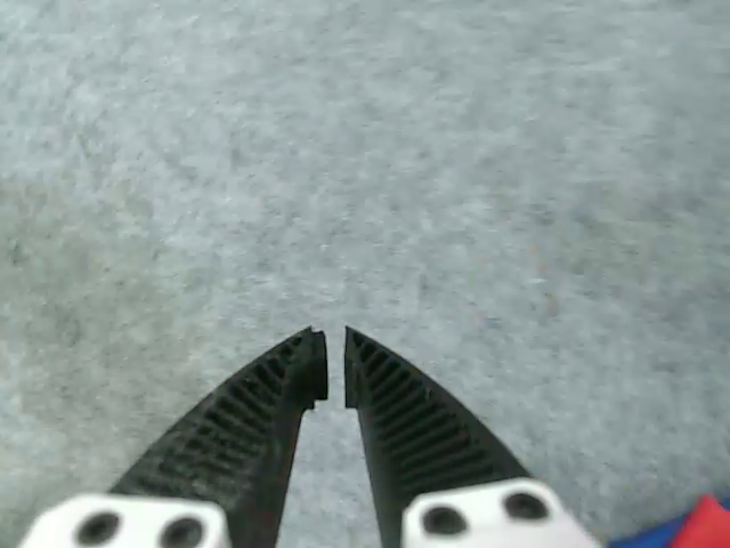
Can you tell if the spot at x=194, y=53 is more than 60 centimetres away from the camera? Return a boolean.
false
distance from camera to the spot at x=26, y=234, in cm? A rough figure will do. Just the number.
28
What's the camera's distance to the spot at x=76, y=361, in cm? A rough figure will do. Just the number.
28
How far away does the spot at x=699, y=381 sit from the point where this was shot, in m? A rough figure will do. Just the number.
0.25
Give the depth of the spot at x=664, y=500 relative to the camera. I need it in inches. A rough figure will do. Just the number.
10
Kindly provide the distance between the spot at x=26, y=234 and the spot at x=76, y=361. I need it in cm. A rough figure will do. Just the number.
7
